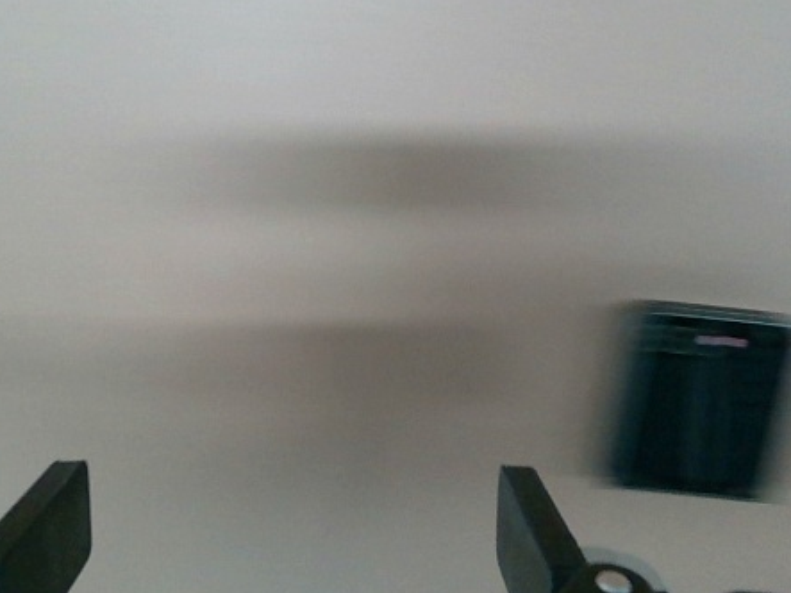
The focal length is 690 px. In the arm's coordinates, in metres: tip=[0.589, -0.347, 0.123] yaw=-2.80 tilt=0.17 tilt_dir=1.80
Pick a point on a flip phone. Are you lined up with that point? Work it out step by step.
Flip phone: at (702, 399)
Spot straight below the gripper: (320, 282)
Offset right in the picture ≈ 0.159 m
Offset up in the picture ≈ -0.049 m
Picture right, in the arm's axes = (cos(yaw), sin(yaw)) = (cos(-2.80), sin(-2.80)) = (-0.942, -0.335)
Picture up, in the arm's axes = (-sin(yaw), cos(yaw)) = (0.335, -0.942)
Move = offset right × picture right + offset up × picture up = 0.159 × (-0.942, -0.335) + (-0.049) × (0.335, -0.942) = (-0.166, -0.007) m
Target = tip + move = (0.589, -0.347) + (-0.166, -0.007) = (0.423, -0.354) m
Length of the move = √((-0.166)² + (-0.007)²) = 0.166 m
Lined up (within 0.02 m)? 0.166 ≥ 0.02, so no
